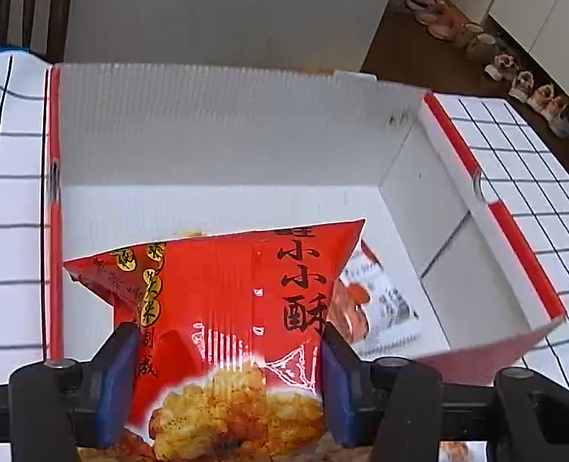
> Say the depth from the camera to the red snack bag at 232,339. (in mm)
135 mm
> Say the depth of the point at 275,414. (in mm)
128 mm
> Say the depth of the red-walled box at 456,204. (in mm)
392 mm
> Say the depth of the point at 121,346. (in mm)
122 mm
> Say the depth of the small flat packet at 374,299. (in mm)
371 mm
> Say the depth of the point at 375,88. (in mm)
408 mm
